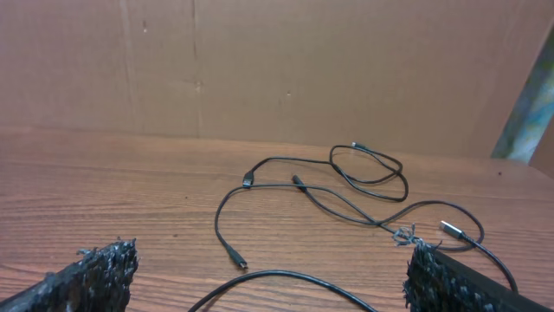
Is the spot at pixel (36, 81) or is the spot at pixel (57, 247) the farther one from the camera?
The spot at pixel (36, 81) sits farther back.

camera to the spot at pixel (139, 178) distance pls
Roughly 46.9cm from the viewpoint.

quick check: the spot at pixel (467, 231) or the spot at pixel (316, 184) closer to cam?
The spot at pixel (467, 231), by the look of it.

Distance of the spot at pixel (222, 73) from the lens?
58.1cm.

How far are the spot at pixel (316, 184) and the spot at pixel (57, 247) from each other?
roughly 36.8cm

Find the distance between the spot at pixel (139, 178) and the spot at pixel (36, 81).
I'd say 37.4cm.

